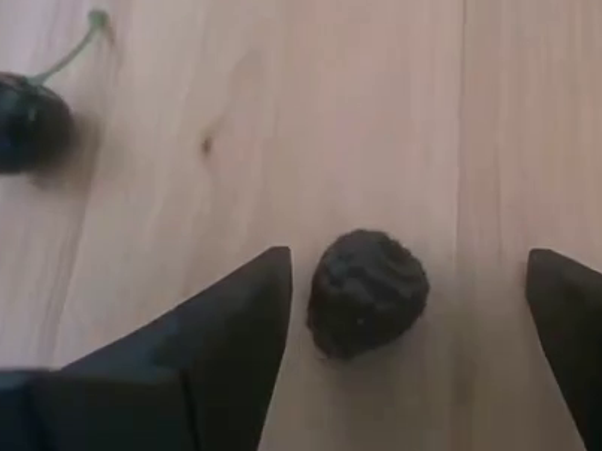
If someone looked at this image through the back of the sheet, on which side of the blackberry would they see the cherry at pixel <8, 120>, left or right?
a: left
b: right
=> b: right
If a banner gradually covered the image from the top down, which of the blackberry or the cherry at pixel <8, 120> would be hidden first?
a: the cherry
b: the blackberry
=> a: the cherry
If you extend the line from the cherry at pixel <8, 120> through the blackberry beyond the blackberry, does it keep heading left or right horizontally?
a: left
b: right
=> b: right
